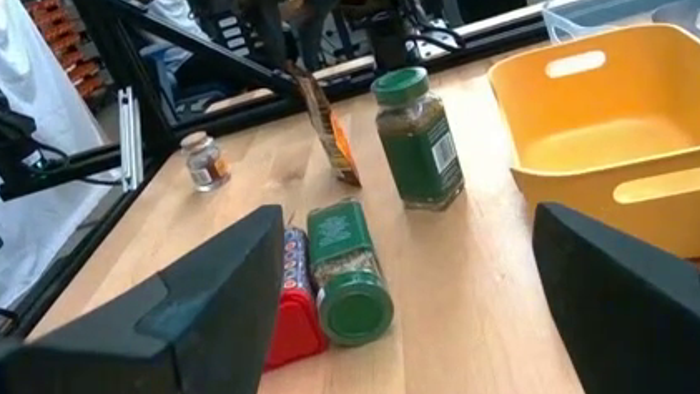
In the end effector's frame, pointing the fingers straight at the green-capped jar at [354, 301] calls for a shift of 13 millimeters to the left and 147 millimeters down.
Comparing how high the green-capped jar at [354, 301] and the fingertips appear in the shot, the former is lower.
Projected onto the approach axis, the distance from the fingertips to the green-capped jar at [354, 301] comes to 166 millimeters.
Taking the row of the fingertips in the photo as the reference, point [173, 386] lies below it.
